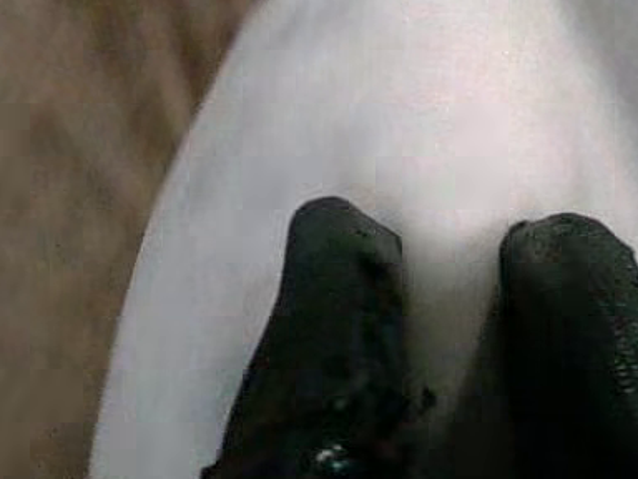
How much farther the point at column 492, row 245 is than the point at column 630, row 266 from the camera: 0.020 meters.
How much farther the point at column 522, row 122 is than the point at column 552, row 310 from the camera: 0.042 meters.
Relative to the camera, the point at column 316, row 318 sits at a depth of 0.067 meters.
